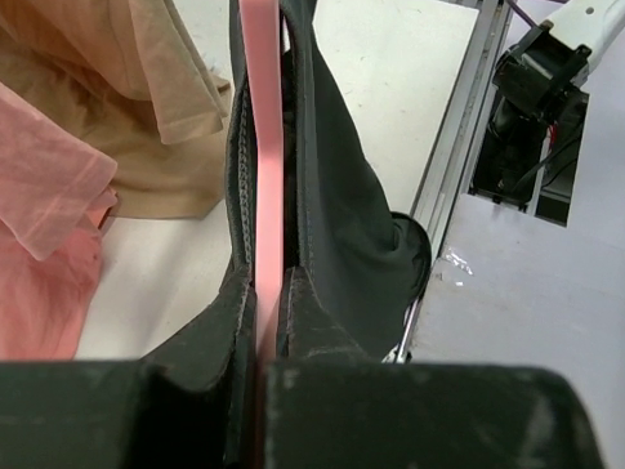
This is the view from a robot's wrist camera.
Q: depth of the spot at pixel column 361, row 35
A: I'd estimate 71.7 cm.
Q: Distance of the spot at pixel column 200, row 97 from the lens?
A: 46.5 cm or so.
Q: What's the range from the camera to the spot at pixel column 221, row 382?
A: That's 6.7 cm.
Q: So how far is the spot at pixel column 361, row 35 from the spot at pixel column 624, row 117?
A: It's about 36.1 cm.
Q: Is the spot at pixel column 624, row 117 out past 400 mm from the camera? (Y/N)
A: Y.
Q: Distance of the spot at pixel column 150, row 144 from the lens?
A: Roughly 61.9 cm.
